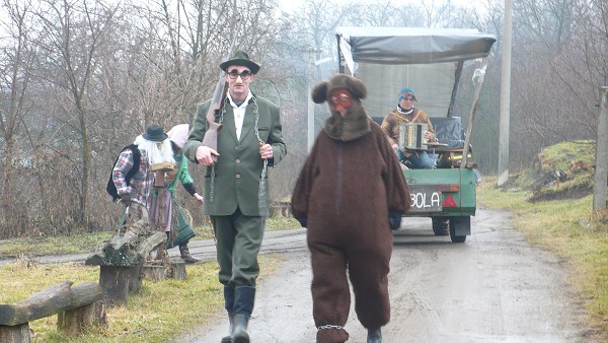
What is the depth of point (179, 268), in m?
10.234
